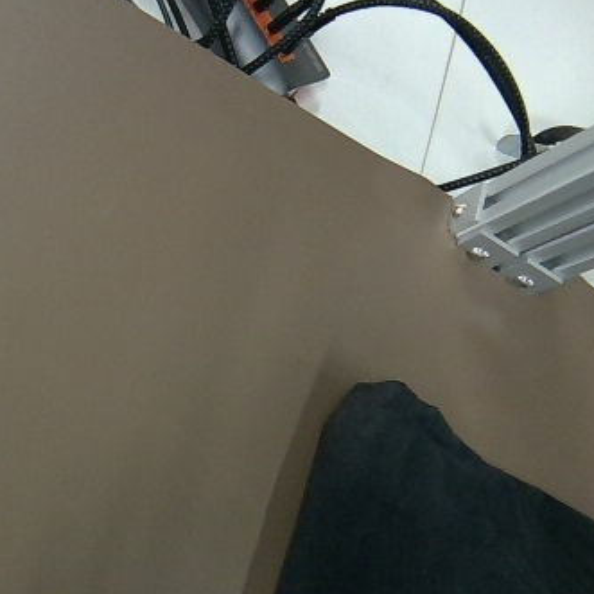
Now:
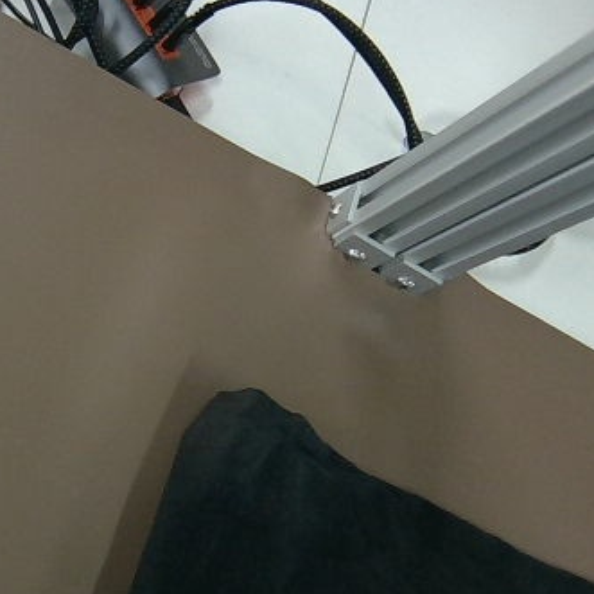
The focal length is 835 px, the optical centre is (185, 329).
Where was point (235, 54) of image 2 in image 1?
[344, 58]
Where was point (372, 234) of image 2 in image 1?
[497, 233]
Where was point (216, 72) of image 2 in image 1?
[325, 75]
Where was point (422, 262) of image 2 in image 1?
[544, 262]
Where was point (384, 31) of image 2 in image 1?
hidden
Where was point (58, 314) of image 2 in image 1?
[209, 307]
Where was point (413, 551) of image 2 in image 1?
[538, 542]
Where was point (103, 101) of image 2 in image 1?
[242, 102]
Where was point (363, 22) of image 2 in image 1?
hidden
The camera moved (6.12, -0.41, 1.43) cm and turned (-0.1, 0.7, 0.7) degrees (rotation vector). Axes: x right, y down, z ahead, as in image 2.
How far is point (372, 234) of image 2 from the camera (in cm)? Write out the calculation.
Match in image 1: (497, 233)
Lens distortion: small
Corrected for the turn = (497, 233) rotated by (0.1, -0.7, -0.7) degrees = (484, 228)
Disparity in x = 484 - 372 = 112 px
Pixels from centre = 484 - 185 = 299 px
Depth = (focal length · move right - pixels from centre · move ahead) / disparity = (835 · 6.12 - 299 · 1.43) / 112 = (5110.2 - 427.57) / 112 = 4682.63 / 112 = 41.8 cm
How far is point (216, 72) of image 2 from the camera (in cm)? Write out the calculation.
Match in image 1: (325, 75)
Lens distortion: small
Corrected for the turn = (325, 75) rotated by (0.1, -0.7, -0.7) degrees = (311, 72)
Disparity in x = 311 - 216 = 95 px
Pixels from centre = 311 - 185 = 126 px
Depth = (focal length · move right - pixels from centre · move ahead) / disparity = (835 · 6.12 - 126 · 1.43) / 95 = (5110.2 - 180.18) / 95 = 4930.02 / 95 = 51.9 cm
